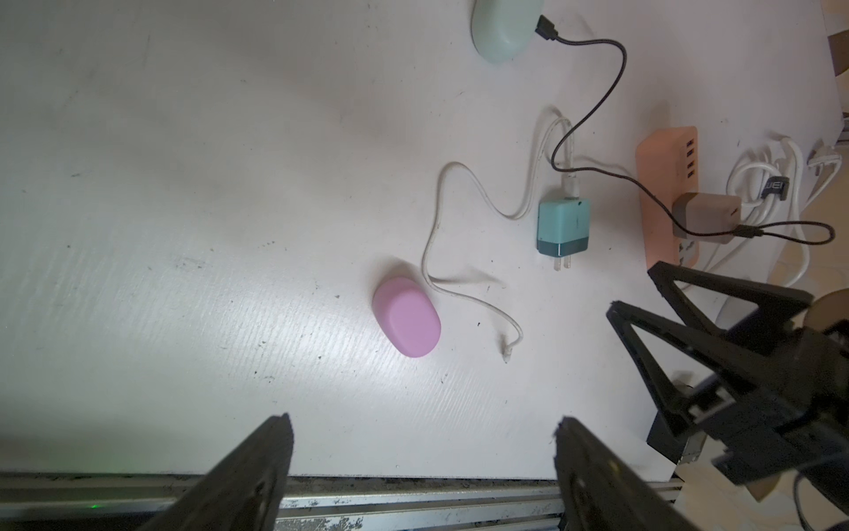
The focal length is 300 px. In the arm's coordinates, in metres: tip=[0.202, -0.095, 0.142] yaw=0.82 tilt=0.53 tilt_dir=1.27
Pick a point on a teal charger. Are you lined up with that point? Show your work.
Teal charger: at (564, 214)
Going straight down, the gripper lands at: (334, 297)
Error right in the image ≈ 0.188 m
Error up in the image ≈ 0.048 m
Image right, in the arm's axes = (cos(yaw), sin(yaw)) = (cos(0.82), sin(0.82)) = (0.682, 0.731)
Image up, in the arm's axes = (-sin(yaw), cos(yaw)) = (-0.731, 0.682)
Move = error right × image right + error up × image up = 0.188 × (0.682, 0.731) + 0.048 × (-0.731, 0.682) = (0.093, 0.170) m
Goal = tip + move = (0.202, -0.095) + (0.093, 0.170) = (0.295, 0.075) m
Distance to move = √(0.093² + 0.170²) = 0.194 m
Lined up (within 0.02 m)? 0.194 ≥ 0.02, so no
